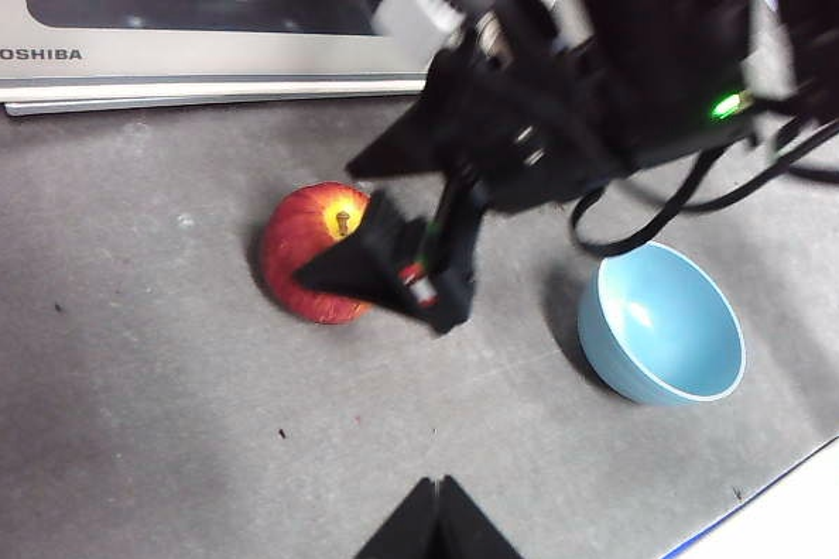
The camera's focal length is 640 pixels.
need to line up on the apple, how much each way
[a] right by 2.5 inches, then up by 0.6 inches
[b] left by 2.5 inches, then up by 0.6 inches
[b]
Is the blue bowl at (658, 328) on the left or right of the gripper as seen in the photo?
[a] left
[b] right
[b]
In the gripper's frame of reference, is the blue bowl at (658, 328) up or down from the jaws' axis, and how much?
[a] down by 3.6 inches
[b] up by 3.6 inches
[a]
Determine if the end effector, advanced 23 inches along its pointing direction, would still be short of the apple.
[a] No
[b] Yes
[a]
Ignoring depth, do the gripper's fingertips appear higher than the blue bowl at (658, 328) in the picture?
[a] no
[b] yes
[a]
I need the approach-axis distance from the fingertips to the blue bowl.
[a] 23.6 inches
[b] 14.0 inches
[b]
